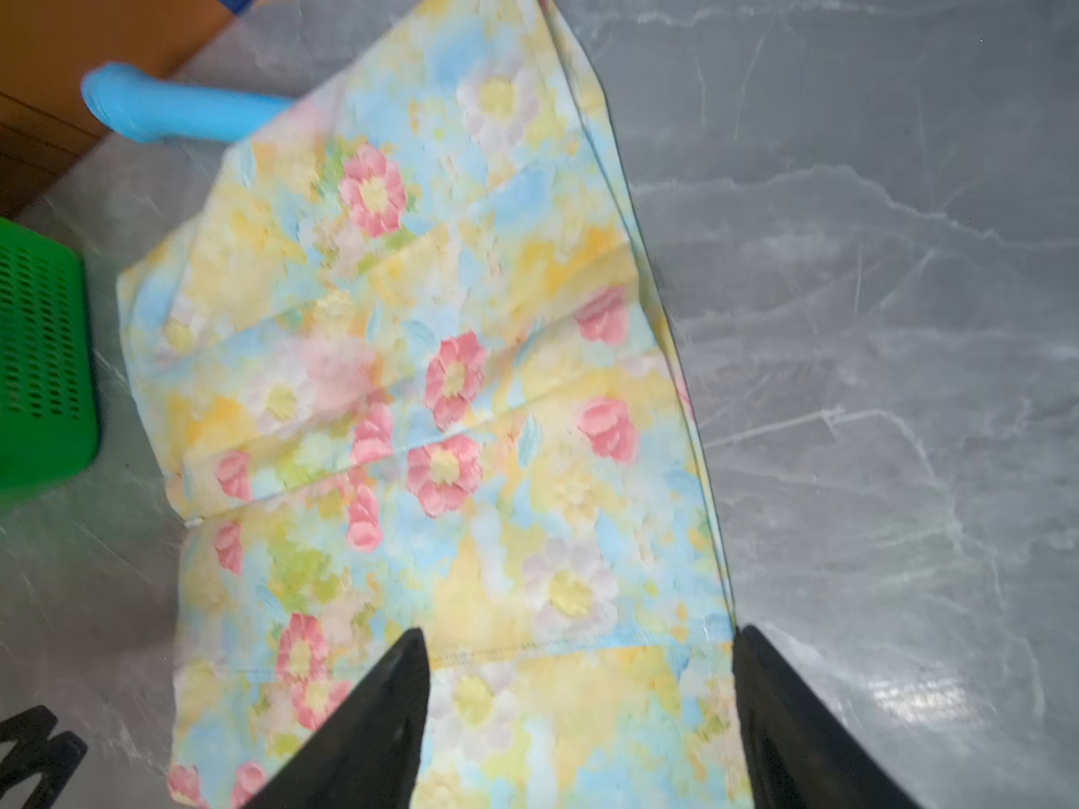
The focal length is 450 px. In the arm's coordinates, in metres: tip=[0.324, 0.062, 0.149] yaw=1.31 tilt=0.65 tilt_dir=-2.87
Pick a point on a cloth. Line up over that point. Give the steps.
Cloth: pixel (403, 369)
Spot straight below the gripper: (674, 525)
Offset right in the image ≈ -0.165 m
Offset up in the image ≈ 0.078 m
Image right, in the arm's axes = (cos(yaw), sin(yaw)) = (cos(1.31), sin(1.31)) = (0.258, 0.966)
Image up, in the arm's axes = (-sin(yaw), cos(yaw)) = (-0.966, 0.258)
Move = offset right · image right + offset up · image up = -0.165 · (0.258, 0.966) + 0.078 · (-0.966, 0.258) = (-0.118, -0.139) m
Goal = tip + move = (0.324, 0.062) + (-0.118, -0.139) = (0.206, -0.077) m
Length of the move = √((-0.118)² + (-0.139)²) = 0.182 m
Lined up before moving (within 0.02 m)? 0.182 ≥ 0.02, so no
